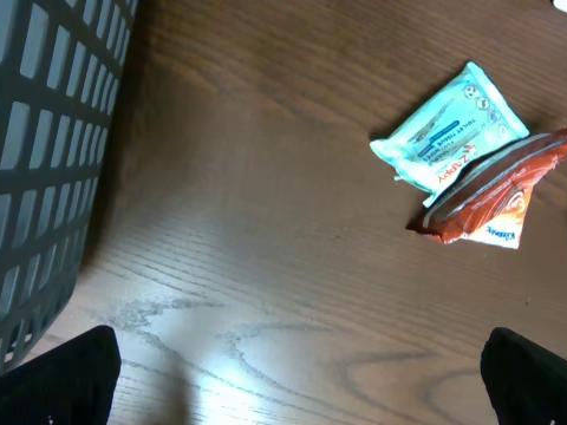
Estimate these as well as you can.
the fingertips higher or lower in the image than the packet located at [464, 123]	lower
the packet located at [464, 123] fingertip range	30.7 cm
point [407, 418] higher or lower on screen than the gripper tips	lower
